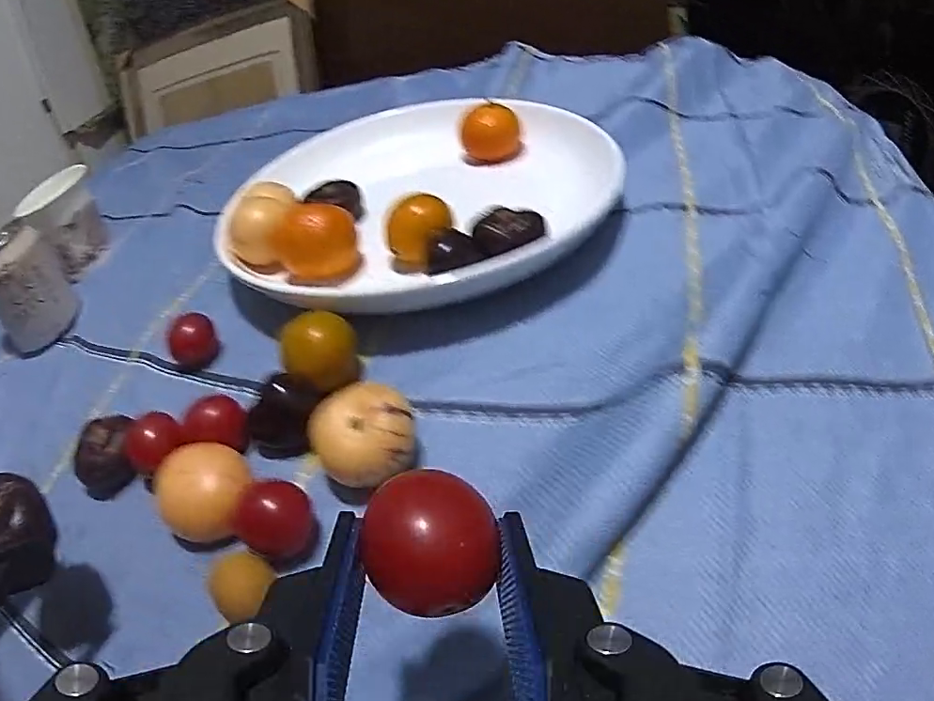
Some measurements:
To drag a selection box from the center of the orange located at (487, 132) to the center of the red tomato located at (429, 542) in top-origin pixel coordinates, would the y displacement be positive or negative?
positive
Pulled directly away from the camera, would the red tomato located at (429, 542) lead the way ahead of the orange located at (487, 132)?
no
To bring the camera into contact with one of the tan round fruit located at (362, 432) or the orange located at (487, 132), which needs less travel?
the tan round fruit
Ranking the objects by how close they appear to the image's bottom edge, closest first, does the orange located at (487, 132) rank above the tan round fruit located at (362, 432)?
no
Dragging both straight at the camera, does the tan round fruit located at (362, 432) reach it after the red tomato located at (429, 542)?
yes
